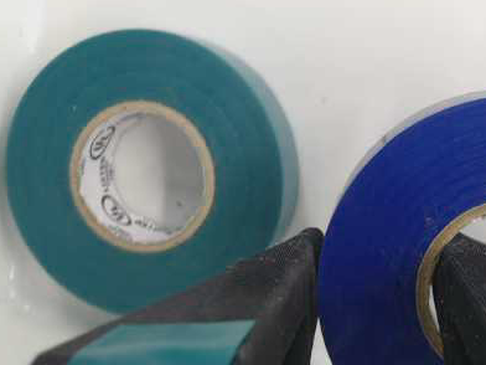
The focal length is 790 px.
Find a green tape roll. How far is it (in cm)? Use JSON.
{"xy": [120, 260], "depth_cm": 19.6}
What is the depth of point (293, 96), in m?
0.207
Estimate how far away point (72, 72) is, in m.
0.191
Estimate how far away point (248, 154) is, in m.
0.190
